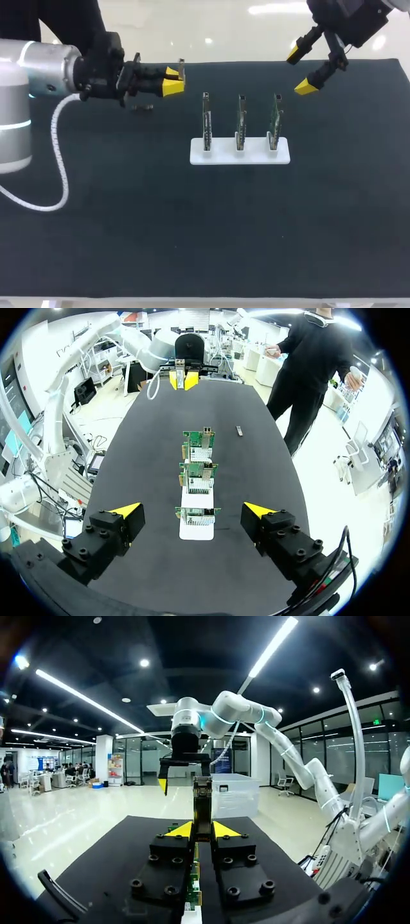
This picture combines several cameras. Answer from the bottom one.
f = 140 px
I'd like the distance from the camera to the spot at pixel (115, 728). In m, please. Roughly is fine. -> about 4.5 m
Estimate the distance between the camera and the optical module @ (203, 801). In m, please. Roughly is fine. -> about 0.1 m
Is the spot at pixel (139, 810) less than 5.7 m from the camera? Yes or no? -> yes
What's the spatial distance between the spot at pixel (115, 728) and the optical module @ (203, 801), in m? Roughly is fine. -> about 6.1 m
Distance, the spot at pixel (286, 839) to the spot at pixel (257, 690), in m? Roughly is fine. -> about 3.0 m
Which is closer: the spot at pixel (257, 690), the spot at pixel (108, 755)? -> the spot at pixel (257, 690)
